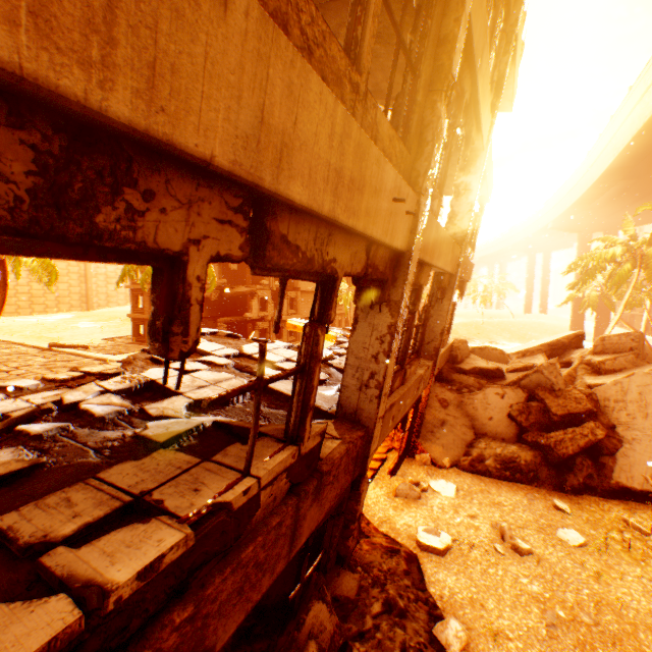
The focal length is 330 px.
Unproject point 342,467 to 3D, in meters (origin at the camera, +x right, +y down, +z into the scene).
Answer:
(0.19, 1.63, 3.77)

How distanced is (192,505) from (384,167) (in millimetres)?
2945

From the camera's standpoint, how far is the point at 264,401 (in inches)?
189

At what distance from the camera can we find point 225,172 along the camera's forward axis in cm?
137

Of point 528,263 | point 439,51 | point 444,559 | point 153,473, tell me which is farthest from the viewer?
point 528,263

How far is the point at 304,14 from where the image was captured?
1723 millimetres

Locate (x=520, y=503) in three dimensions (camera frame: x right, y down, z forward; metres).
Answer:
(4.36, 3.99, 7.32)

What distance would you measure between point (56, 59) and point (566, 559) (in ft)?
27.7

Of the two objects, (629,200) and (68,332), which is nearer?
(629,200)

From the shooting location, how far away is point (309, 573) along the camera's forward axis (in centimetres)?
419

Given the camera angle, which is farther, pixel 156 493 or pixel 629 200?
pixel 629 200

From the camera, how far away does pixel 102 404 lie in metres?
3.83

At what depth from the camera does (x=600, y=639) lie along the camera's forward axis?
14.4 feet

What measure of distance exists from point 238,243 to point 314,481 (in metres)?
2.42

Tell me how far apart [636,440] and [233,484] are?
10294mm

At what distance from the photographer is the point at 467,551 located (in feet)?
19.0

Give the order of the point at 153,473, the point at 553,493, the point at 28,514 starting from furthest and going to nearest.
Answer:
the point at 553,493 → the point at 153,473 → the point at 28,514

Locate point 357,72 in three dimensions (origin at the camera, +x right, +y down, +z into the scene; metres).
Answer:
(0.23, -1.85, 2.38)

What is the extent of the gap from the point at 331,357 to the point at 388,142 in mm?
2122

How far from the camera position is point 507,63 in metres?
7.50

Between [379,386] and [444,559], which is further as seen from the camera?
[444,559]

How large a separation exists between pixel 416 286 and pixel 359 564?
4.49 meters

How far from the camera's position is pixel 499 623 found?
14.8 ft
